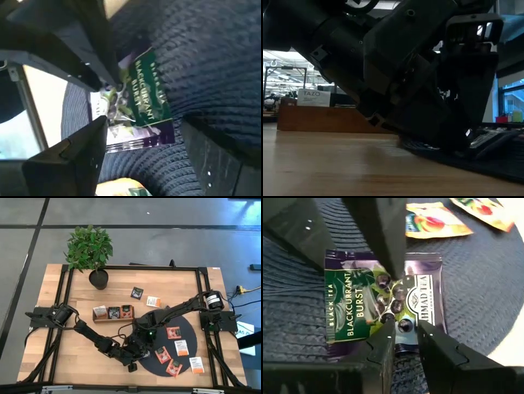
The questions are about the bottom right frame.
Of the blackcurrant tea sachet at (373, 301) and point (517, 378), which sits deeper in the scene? Of the blackcurrant tea sachet at (373, 301) and point (517, 378), the more distant from the viewpoint is the blackcurrant tea sachet at (373, 301).
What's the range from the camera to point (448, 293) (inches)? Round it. Point (448, 293) sits 5 in from the camera.
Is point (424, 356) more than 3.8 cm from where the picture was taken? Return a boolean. True
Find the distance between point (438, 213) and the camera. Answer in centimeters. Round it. From where the picture was taken, point (438, 213) is about 17 cm away.
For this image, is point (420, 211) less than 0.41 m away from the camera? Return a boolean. True
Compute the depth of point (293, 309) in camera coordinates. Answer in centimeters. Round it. Point (293, 309) is at a depth of 10 cm.
